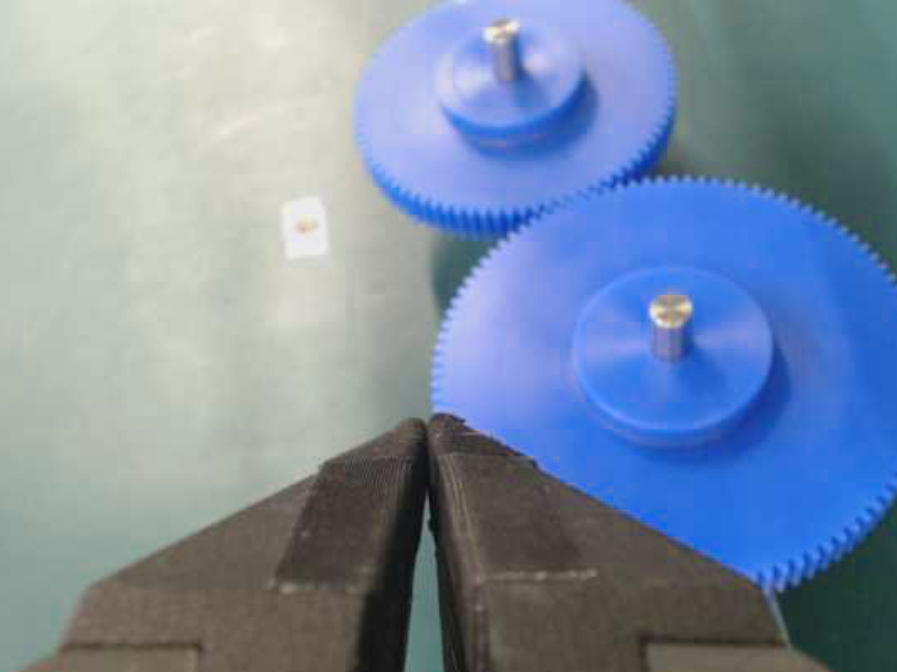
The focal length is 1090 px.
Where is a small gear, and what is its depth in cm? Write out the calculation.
Location: (503, 108)
Edge pixels: (357, 118), (673, 118)
Size in pixels = 673 − 357 = 316 px
Real size ≈ 11.6 cm
Distance = focal length × real size / size in pixels = 1090 × 11.6 / 316 = 40.0 cm
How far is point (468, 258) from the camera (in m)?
0.433
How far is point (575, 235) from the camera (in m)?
0.361
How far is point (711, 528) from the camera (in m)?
0.306
